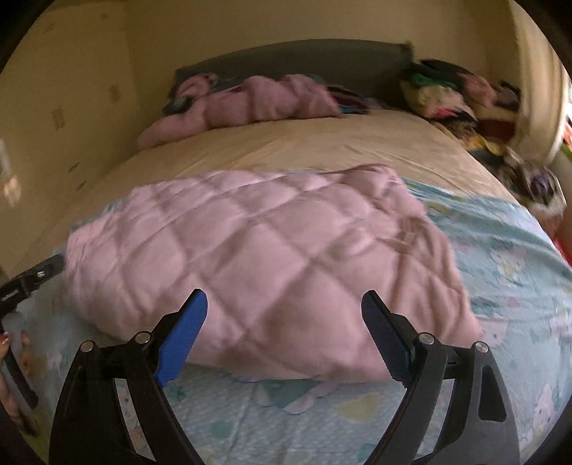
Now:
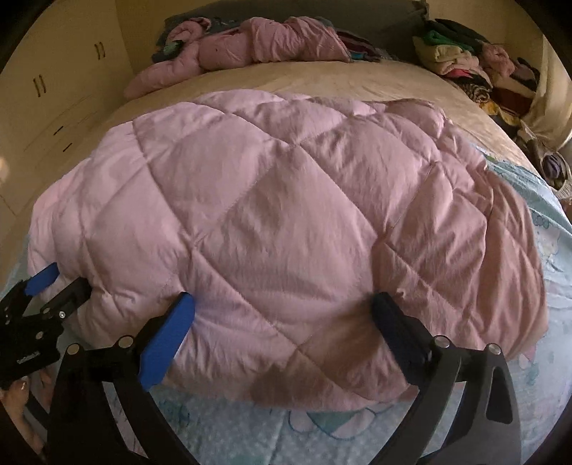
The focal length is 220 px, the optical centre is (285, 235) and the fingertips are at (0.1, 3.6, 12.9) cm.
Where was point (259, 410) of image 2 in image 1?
[234, 387]
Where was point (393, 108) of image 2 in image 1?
[347, 176]
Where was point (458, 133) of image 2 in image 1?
[398, 190]
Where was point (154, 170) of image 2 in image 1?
[172, 227]
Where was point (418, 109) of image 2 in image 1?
[362, 176]
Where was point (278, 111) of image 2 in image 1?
[253, 191]
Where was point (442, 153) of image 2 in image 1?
[373, 210]
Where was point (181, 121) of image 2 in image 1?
[190, 197]
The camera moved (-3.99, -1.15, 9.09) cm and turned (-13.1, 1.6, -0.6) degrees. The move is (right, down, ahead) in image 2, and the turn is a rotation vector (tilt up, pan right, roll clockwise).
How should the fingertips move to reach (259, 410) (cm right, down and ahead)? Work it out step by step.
Same point in image 1: (234, 387)
Lens distortion: significant, but it mostly cancels in the depth
Without the rotation = (234, 387) rotated by (13.1, -1.6, 0.6) degrees = (233, 322)
Parallax in y = 322 − 410 = -88 px
Pixels from centre = 322 − 235 = 87 px
Depth = (focal length × move down − pixels from centre × move ahead) ÷ parallax = (220 × (-1.15) − 87 × 9.09) ÷ (-88) = (-253 − 790.83) ÷ (-88) = -1043.83 ÷ (-88) = 11.9 cm
Right of the camera ≈ -1.8 cm
Down from the camera ≈ 12.5 cm
From the fingertips = (right, down, depth) − fingertips = (-1.8, 12.5, 11.9) − (0.1, 3.6, 12.9) = (-1.9, 8.9, -1.0) cm
Between the fingers? no
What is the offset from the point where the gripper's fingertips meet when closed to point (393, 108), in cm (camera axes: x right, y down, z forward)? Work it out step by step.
Same point in image 1: (347, 176)
Lens distortion: too large to triangulate
Estimated depth ≈ 19.3 cm
Right of the camera ≈ 12.1 cm
Down from the camera ≈ -14.1 cm
From the fingertips = (right, down, depth) − fingertips = (12.1, -14.1, 19.3) − (0.1, 3.6, 12.9) = (12.0, -17.7, 6.4) cm
Between the fingers? no
